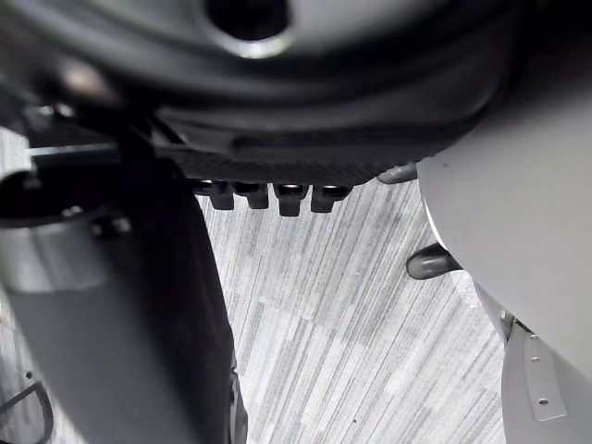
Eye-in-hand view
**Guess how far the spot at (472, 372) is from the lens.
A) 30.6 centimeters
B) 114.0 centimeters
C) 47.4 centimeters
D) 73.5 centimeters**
D)

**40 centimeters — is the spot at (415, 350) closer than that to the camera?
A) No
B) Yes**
A)

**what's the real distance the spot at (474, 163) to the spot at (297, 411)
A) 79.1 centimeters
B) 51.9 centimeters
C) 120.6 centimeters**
C)

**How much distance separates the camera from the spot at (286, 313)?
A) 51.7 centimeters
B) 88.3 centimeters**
B)

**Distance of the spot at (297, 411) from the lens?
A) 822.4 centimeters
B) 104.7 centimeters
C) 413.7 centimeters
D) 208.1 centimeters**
B)

